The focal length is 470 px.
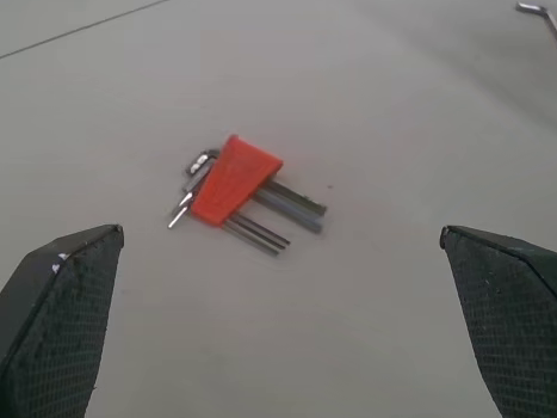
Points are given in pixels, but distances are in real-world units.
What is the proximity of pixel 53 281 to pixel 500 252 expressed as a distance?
0.07 metres

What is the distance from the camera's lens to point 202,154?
23.7cm

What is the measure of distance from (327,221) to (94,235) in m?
0.15

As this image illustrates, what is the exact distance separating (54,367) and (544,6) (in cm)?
44.3

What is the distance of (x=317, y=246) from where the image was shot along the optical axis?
213 millimetres

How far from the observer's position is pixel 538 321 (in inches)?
2.90

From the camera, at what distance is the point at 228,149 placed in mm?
231

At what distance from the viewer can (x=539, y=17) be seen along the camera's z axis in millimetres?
374

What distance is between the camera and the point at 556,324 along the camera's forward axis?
2.75 inches

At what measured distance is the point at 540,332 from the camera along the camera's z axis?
0.07 meters

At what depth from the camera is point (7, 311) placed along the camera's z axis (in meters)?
0.06

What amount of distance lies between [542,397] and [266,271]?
0.446 feet

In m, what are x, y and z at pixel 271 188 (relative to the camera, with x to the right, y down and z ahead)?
(-0.004, -0.010, 0.228)

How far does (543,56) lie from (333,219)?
0.23 m

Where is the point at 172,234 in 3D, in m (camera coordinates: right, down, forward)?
(-0.047, 0.011, 0.207)

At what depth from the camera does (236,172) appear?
0.732 ft

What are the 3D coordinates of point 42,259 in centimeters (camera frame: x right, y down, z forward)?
(-3.7, 0.8, 7.0)
